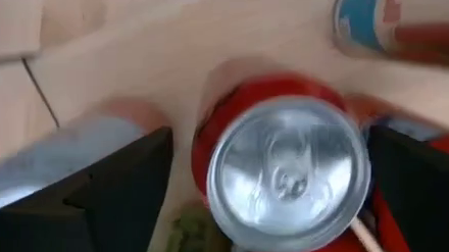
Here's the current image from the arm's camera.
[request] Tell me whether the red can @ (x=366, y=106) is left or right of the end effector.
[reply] right
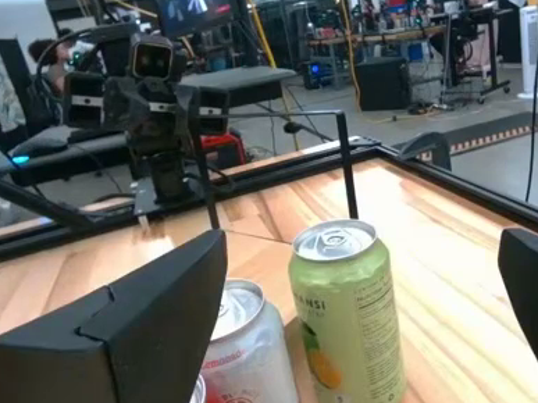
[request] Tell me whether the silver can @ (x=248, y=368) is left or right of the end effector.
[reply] left
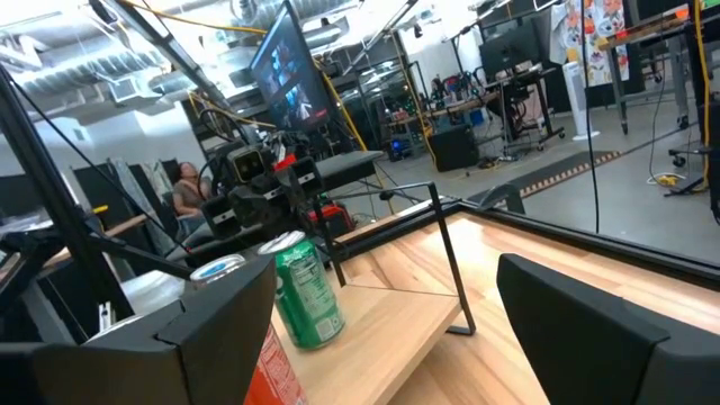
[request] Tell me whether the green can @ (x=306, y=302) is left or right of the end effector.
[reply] left
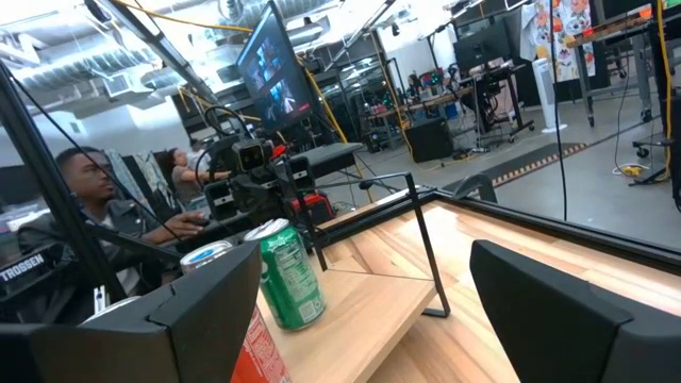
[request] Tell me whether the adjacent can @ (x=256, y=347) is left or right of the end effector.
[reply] left
